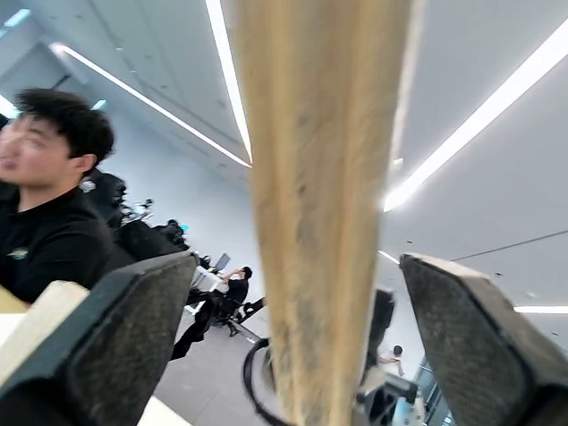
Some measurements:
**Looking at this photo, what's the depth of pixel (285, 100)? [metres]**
0.073 metres, roughly.

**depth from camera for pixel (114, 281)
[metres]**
I'd say 0.067 metres.

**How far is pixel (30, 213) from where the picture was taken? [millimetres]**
771 millimetres or so.

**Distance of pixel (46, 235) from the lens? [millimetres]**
746 millimetres, roughly.

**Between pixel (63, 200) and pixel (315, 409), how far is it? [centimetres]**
approx 96.0 centimetres

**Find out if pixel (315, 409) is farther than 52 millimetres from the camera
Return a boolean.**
True

